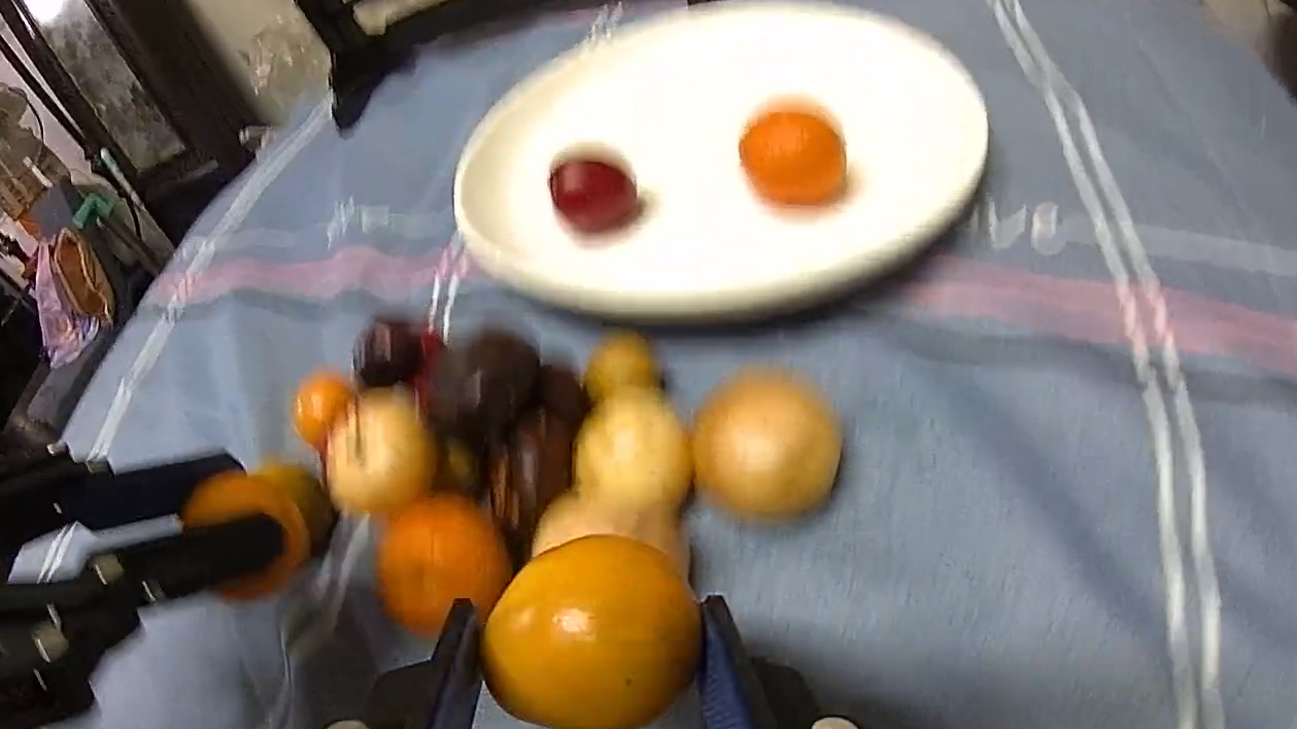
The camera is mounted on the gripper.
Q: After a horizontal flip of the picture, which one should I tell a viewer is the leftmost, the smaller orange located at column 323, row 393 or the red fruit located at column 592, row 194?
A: the red fruit
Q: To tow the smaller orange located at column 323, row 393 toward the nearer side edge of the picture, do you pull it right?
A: no
